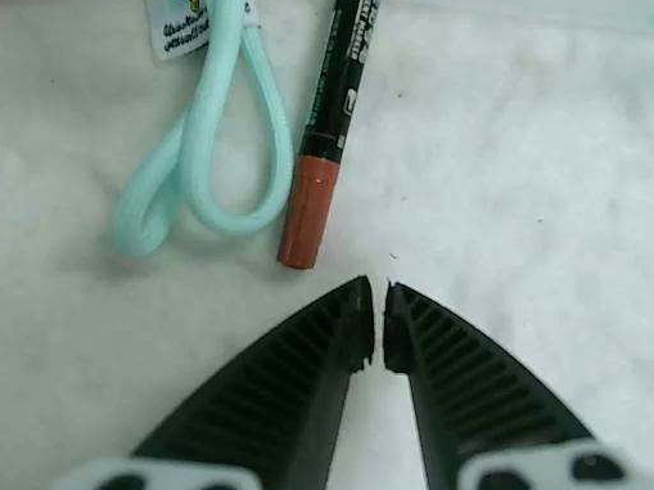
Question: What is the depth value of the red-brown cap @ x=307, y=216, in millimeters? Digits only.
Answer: 150

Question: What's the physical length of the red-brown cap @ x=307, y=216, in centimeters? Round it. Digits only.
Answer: 3

